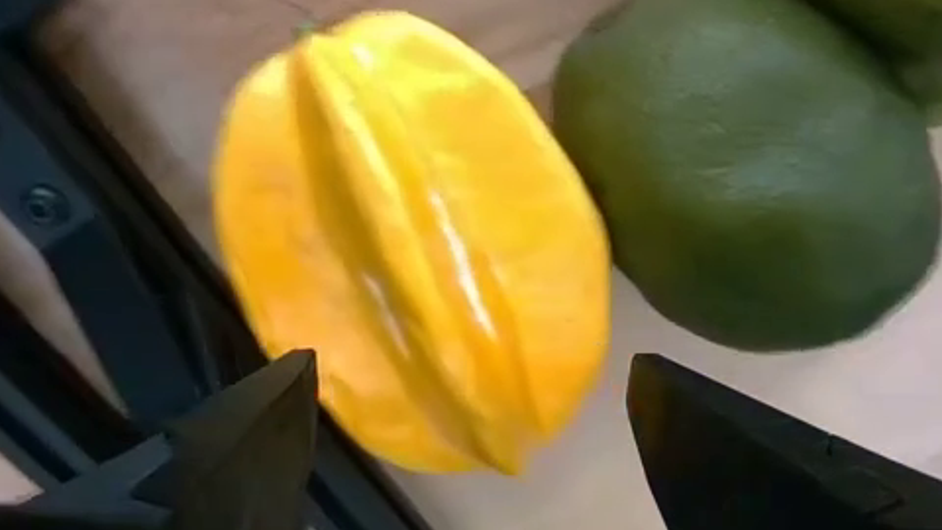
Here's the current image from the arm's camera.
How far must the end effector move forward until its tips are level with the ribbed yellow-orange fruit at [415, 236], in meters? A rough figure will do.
0.02 m.
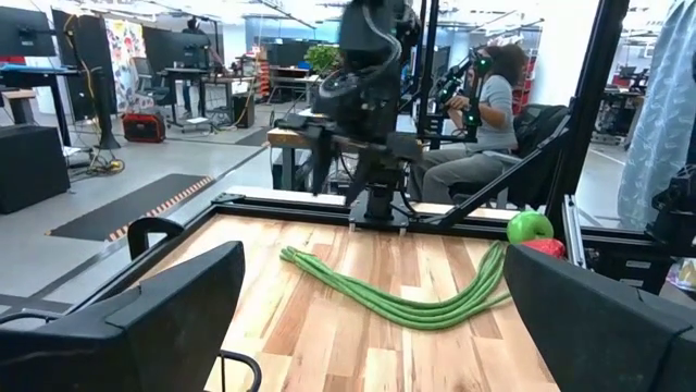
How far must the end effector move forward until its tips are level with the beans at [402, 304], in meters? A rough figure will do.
0.33 m.
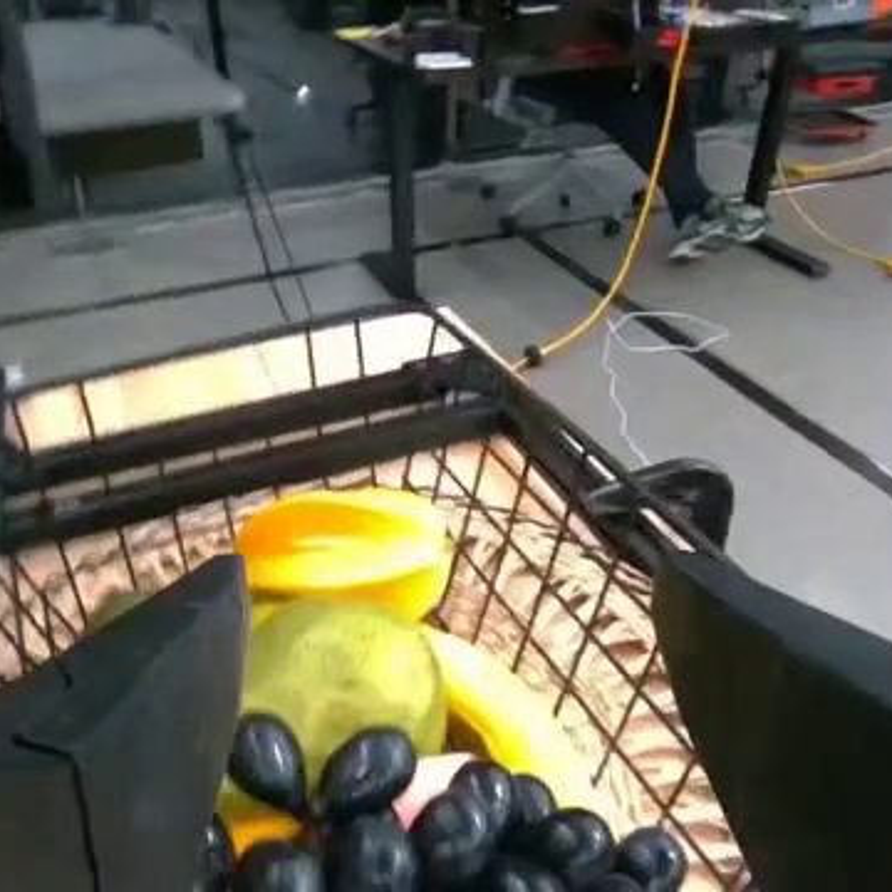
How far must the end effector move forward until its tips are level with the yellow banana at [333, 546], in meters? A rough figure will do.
0.21 m.
